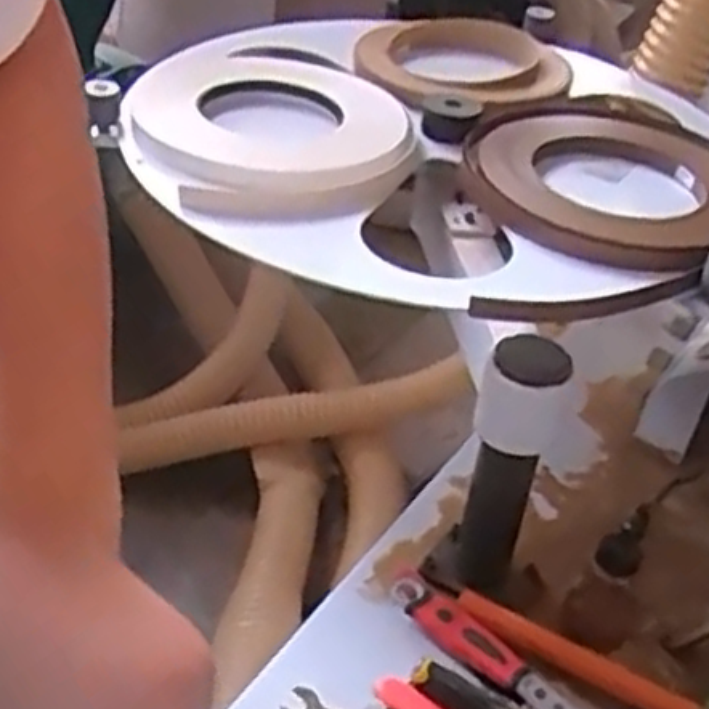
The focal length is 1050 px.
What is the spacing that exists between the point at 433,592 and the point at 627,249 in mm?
393

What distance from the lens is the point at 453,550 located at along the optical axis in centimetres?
111.7

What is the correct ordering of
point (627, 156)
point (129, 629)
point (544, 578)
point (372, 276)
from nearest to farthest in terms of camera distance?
point (129, 629)
point (372, 276)
point (544, 578)
point (627, 156)

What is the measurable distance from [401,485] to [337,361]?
13.08 inches

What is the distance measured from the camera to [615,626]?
103.5cm

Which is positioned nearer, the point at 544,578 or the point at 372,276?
the point at 372,276

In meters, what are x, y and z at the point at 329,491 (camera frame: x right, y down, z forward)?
(-0.047, 0.262, 1.999)

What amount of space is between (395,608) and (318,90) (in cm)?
59.9

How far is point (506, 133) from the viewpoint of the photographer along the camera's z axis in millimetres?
1244

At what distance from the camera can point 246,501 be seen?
1.926 metres

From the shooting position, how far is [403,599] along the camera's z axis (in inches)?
41.84

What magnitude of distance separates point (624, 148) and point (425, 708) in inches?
28.13

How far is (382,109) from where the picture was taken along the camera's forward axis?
1233 mm

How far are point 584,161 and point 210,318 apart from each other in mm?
1241

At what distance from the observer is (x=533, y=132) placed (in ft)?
4.137

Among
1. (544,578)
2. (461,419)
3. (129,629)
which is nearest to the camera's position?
(129,629)

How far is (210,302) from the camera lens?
2288 millimetres

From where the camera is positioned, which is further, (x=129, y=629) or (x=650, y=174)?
(x=650, y=174)

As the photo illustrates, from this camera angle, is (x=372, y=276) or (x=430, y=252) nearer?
(x=372, y=276)

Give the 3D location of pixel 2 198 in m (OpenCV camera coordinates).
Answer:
(-0.154, -0.068, 0.468)

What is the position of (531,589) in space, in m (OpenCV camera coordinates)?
(0.193, 0.256, 1.132)

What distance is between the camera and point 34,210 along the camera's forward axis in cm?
46.6

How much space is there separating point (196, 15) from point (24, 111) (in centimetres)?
205.3
